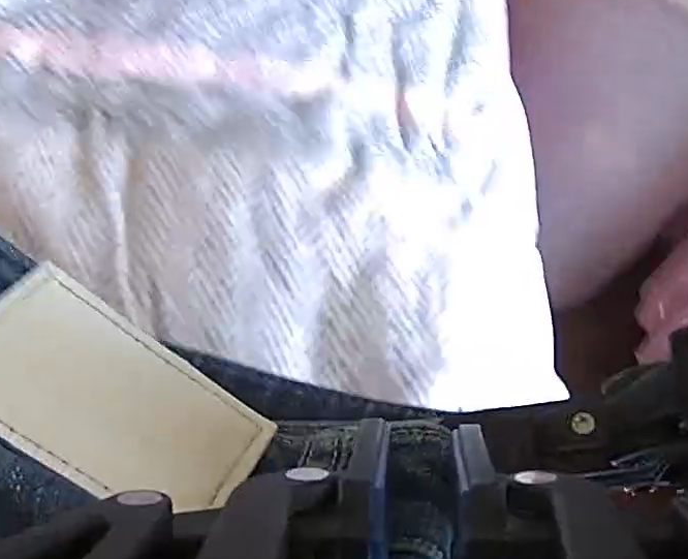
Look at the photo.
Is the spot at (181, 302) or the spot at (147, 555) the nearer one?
The spot at (147, 555).
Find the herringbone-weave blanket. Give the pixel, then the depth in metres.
(189, 94), 0.35 m
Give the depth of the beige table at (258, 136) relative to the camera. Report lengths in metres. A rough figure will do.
I don't see a beige table.
